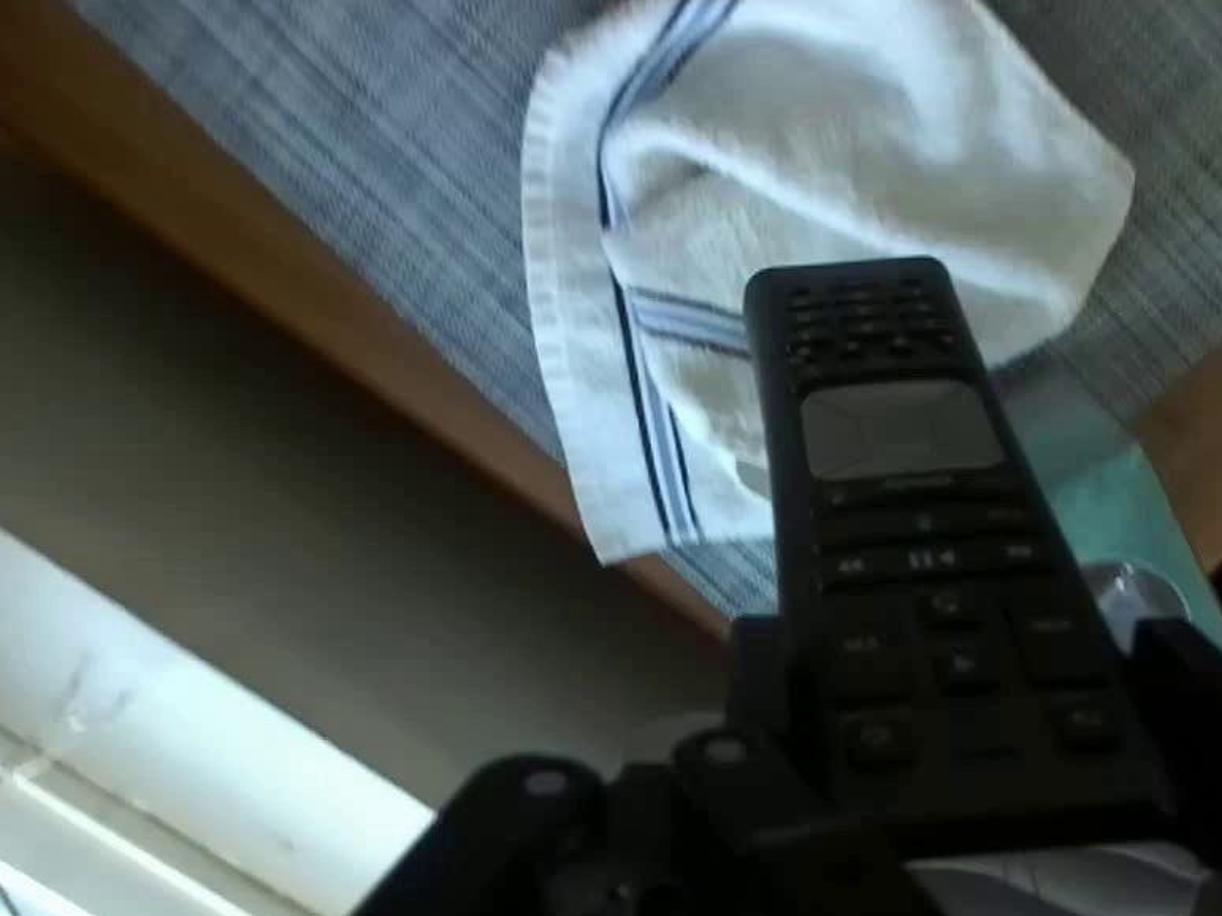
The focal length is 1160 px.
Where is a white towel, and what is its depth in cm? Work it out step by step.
Location: (799, 114)
Opposite edges: (543, 373), (1015, 42)
Span in pixels = √((1015 − 543)² + (373 − 42)²) = 576 px
True span ≈ 22.2 cm
Distance from the camera = focal length × true span / span in pixels = 1160 × 22.2 / 576 = 44.7 cm
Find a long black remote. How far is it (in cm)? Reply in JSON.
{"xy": [961, 712], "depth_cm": 14.6}
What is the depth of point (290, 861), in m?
0.465
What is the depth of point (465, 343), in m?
0.497
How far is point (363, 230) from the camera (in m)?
0.484
